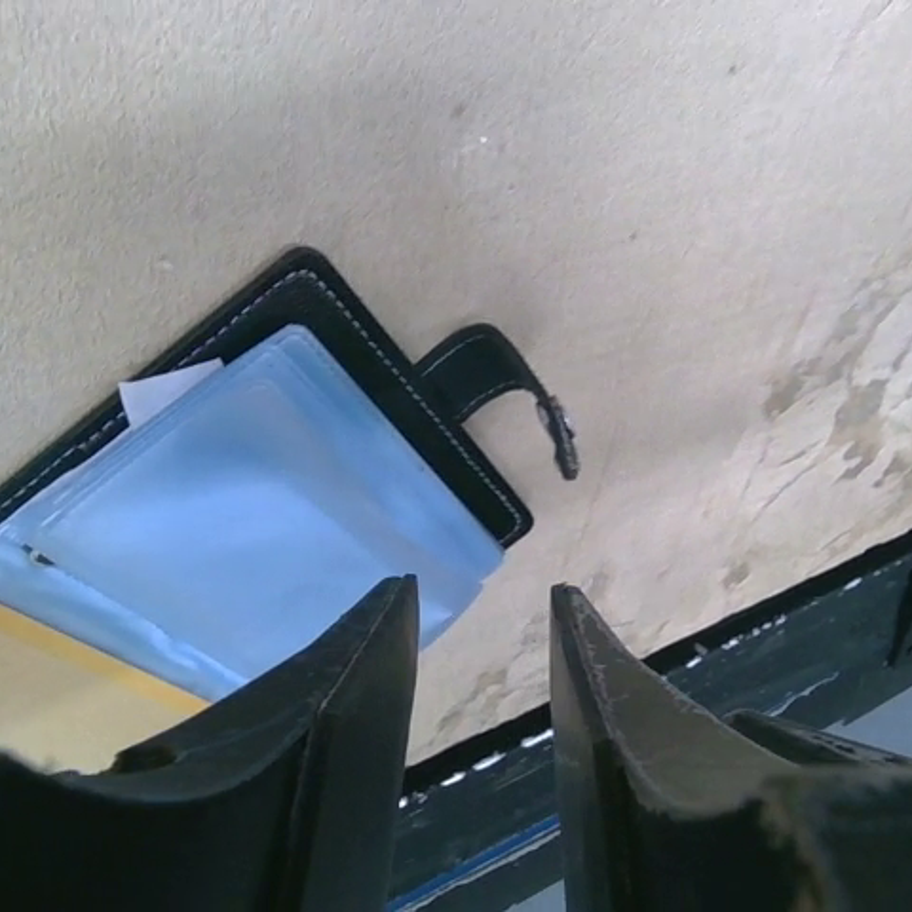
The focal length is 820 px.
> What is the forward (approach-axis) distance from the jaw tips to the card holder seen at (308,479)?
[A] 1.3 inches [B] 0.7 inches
[A] 1.3 inches
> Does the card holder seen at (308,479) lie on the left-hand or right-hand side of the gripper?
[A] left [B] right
[A] left
